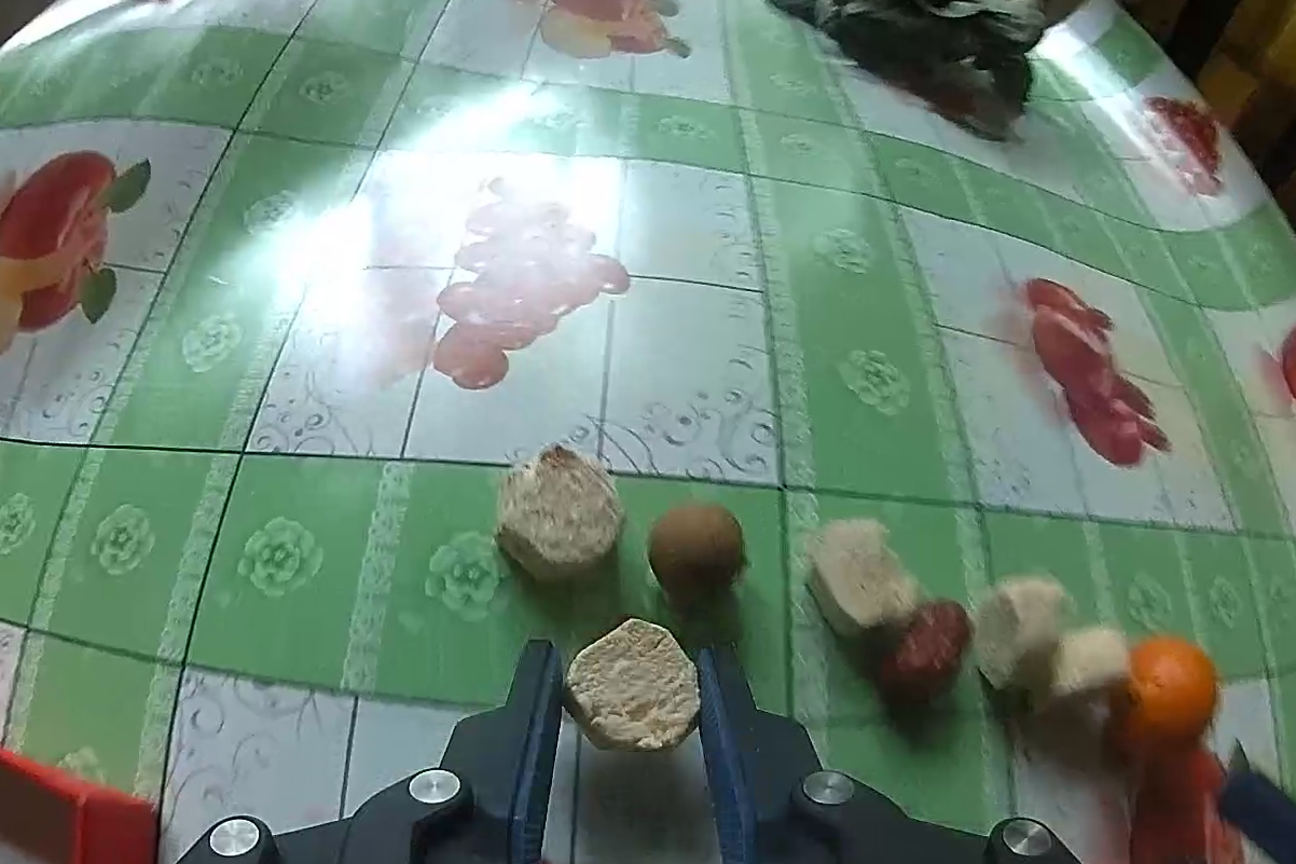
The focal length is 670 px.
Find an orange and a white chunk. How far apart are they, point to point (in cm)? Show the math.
Orange: at (1170, 696), depth: about 12.0 cm
White chunk: at (631, 681), depth: about 11.1 cm
Gap across the image: about 13.7 cm
Depth gap = 12.0 - 11.1 = 0.9 cm
Total distance = sqrt(gap across the image^2 + depth gap^2) = sqrt(13.7^2 + 0.9^2) = 13.7 cm
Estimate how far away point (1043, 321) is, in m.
0.213
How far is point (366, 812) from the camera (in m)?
0.072
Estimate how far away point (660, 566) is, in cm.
14.0
